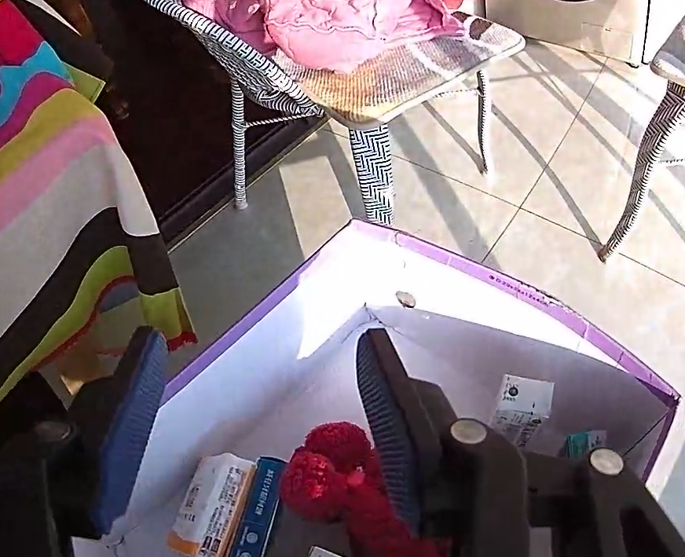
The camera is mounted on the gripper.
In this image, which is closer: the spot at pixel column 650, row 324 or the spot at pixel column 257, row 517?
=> The spot at pixel column 257, row 517.
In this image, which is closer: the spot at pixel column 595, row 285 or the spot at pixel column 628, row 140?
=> The spot at pixel column 595, row 285.
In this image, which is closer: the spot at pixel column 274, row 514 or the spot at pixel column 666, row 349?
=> The spot at pixel column 274, row 514.
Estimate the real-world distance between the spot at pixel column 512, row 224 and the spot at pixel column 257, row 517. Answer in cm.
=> 88.7 cm.
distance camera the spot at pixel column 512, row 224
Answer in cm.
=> 101.7 cm.
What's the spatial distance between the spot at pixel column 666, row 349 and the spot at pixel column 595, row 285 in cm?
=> 20.5 cm.
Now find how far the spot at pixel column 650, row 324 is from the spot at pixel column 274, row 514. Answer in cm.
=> 83.6 cm.
